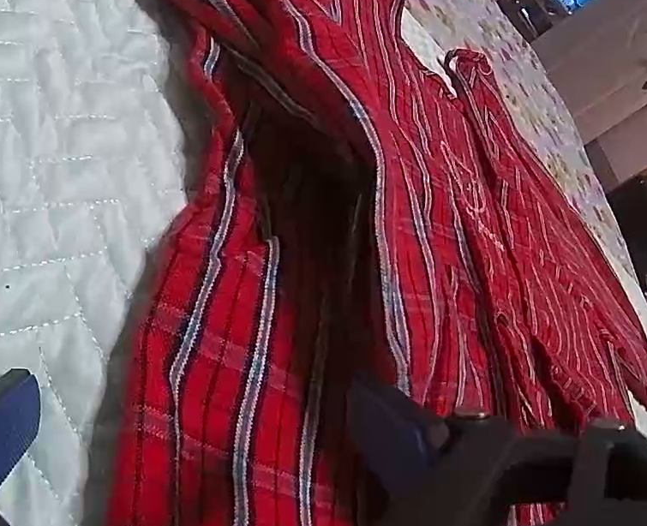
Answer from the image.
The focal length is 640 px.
- Estimate the real-world distance between pixel (x=363, y=132) and pixel (x=64, y=76).
- Around 10.1 cm.
- Length of the straight line joining pixel (x=384, y=283) and pixel (x=245, y=277)?
- It comes to 4.3 cm.
- In terms of distance to the camera, which is greater: pixel (x=599, y=152) or pixel (x=363, y=132)?
- Pixel (x=599, y=152), by depth.
- Would pixel (x=384, y=283) be more than 10 cm from the camera in this shot? Answer yes or no.
- yes
- Range to pixel (x=494, y=41)?
- Maybe 100.6 cm.
- Tell me how far into the scene pixel (x=245, y=277) sits, measured from the camera.
- Approximately 18.5 cm.
- How far back from the lens is pixel (x=487, y=444)?
- It's roughly 9.6 cm from the lens.
- Report the point-to-point distance between pixel (x=599, y=152) and pixel (x=487, y=444).
- Roughly 264.8 cm.
